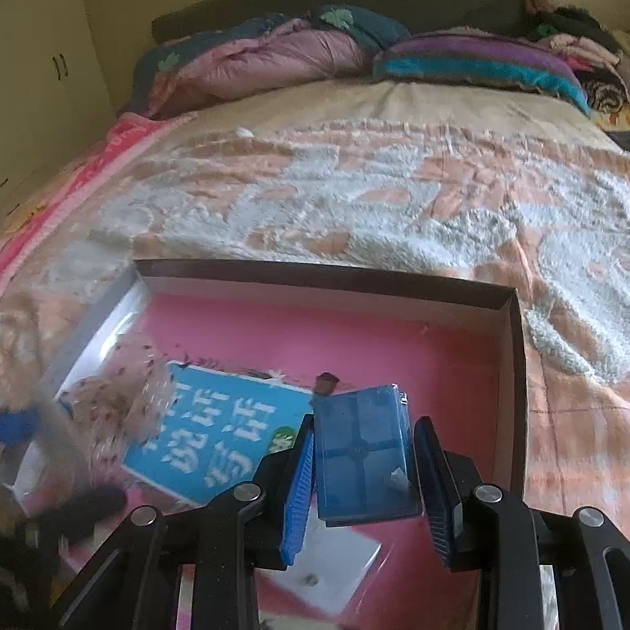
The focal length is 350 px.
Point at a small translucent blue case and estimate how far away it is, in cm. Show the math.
Pixel: (362, 453)
Edges: (315, 463), (409, 450)
Apparent size = sqrt((409 - 315)^2 + (463 - 450)^2) = 95 px
Physical size: about 2.8 cm
Distance from the camera = focal length * physical size / apparent size = 350 * 2.8 / 95 = 10.3 cm
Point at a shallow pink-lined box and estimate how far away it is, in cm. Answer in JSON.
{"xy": [513, 359], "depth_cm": 16.4}
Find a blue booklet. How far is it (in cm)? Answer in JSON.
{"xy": [217, 439], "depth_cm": 17.6}
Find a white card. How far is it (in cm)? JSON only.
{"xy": [336, 570], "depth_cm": 12.3}
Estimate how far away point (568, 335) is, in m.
0.202
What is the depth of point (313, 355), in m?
0.210
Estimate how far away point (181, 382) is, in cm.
20.5
